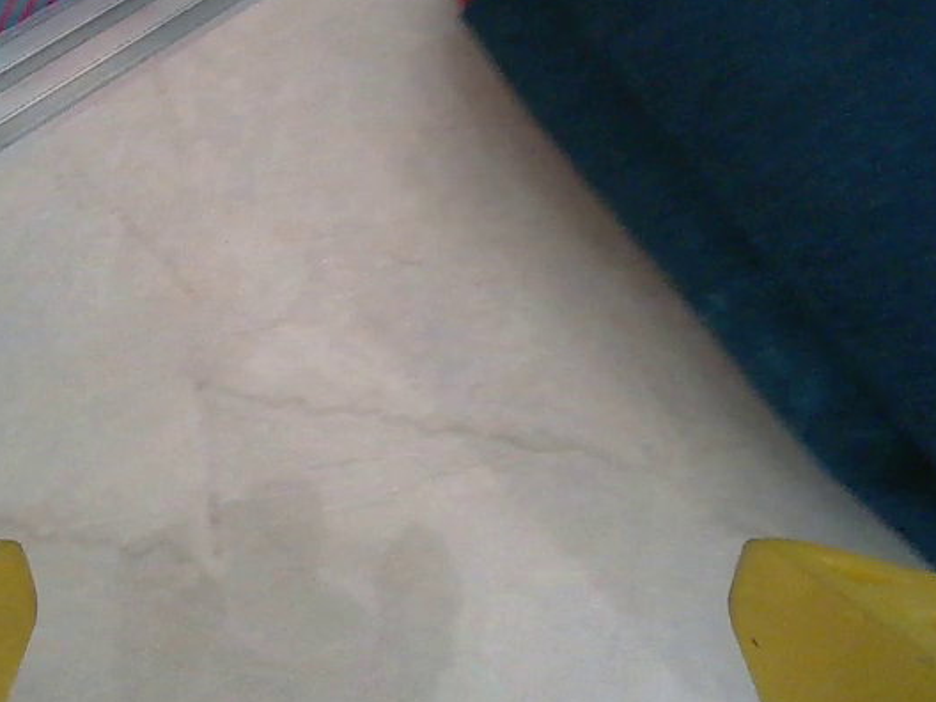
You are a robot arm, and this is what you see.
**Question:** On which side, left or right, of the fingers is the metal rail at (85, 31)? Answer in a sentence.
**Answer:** With respect to the fingers, the metal rail at (85, 31) is located on the left.

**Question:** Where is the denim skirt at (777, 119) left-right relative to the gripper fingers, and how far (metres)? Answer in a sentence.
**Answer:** Laterally, the denim skirt at (777, 119) lies away from the gripper tips by 0.093 m to the right.

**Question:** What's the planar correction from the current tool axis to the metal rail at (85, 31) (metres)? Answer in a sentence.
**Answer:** To line the gripper up with the metal rail at (85, 31) in its own frame, it should move 0.104 m to the left and 0.056 m up.

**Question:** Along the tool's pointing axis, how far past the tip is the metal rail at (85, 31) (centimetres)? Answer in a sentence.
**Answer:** The approach-axis offset between the TCP and the metal rail at (85, 31) is 19.9 cm.

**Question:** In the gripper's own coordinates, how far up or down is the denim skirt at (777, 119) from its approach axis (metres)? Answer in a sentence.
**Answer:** For the arm to point straight at the denim skirt at (777, 119), its up/down shift in the gripper frame is 0.043 m up.

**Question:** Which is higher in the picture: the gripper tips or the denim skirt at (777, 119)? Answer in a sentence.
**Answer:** The denim skirt at (777, 119) is higher in the picture.

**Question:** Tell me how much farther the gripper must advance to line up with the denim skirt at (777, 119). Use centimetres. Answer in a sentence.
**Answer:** In the gripper's forward direction, the gap from the tips to the denim skirt at (777, 119) measures 9.7 cm.

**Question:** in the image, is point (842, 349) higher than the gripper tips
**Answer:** Yes.

